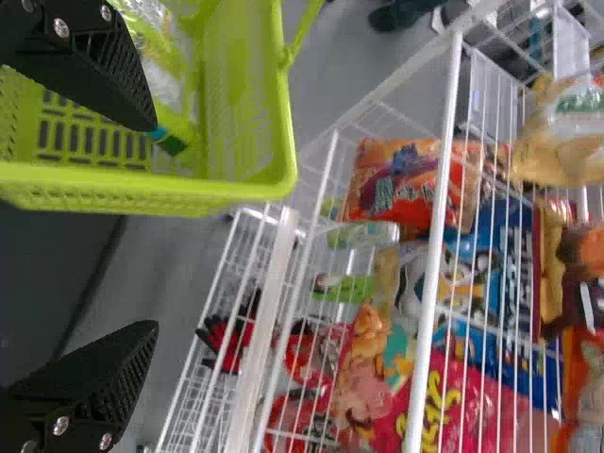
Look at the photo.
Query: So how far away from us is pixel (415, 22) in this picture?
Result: Approximately 73.7 inches
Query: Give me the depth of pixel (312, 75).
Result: Approximately 64.6 inches
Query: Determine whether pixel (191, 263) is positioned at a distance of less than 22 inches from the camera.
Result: No
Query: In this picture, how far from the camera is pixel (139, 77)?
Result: Approximately 5.4 inches
